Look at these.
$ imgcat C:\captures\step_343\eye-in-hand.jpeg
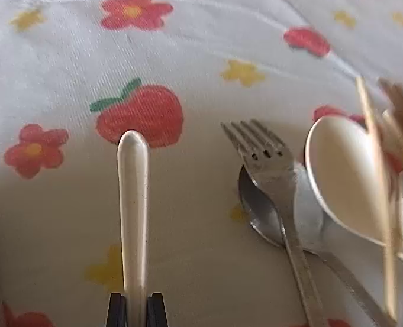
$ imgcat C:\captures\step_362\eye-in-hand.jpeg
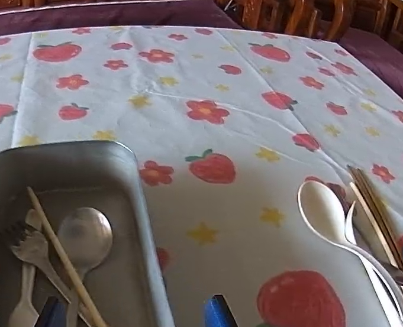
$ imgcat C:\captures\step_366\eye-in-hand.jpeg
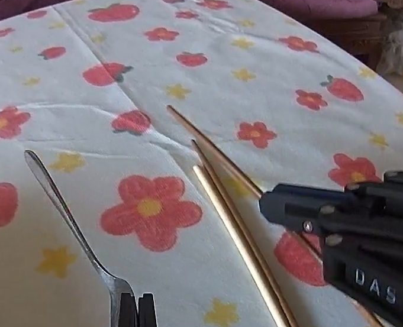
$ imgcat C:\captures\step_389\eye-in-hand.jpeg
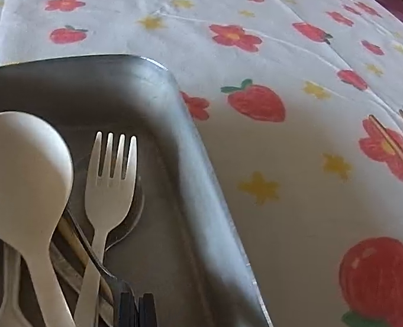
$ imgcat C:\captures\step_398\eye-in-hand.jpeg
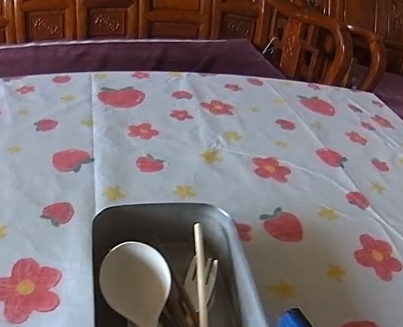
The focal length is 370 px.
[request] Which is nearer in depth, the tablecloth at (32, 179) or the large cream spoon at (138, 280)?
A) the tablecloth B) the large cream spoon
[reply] B
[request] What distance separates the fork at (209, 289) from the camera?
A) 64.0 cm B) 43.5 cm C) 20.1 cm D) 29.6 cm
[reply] D
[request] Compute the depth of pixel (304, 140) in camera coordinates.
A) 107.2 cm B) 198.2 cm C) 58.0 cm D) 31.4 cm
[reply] C
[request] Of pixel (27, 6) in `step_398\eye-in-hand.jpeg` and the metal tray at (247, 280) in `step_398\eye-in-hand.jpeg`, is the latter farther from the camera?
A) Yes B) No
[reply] B
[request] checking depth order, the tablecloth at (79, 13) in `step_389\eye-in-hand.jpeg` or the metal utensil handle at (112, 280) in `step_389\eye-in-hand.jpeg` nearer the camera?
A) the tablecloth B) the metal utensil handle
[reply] B
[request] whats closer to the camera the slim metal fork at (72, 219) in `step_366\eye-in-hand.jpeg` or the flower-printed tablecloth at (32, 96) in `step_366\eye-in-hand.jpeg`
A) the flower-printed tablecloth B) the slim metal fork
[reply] B
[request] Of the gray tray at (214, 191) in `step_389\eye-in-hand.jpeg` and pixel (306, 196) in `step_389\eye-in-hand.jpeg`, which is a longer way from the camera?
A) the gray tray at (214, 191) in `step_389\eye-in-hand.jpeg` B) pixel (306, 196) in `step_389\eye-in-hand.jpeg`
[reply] B
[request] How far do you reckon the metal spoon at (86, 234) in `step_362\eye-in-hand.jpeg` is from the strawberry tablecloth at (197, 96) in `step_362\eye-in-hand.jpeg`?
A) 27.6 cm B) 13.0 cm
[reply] A
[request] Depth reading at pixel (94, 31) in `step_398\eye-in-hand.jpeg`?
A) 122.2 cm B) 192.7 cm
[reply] A
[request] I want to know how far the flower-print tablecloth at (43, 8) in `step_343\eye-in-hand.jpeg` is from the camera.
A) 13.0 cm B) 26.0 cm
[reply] B
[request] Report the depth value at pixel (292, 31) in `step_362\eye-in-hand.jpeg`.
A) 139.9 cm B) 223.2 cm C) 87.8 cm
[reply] C
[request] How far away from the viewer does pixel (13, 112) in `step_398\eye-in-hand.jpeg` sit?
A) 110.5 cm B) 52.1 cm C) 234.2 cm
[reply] B
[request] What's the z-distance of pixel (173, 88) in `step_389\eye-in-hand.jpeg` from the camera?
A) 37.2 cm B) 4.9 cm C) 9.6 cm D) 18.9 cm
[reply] D
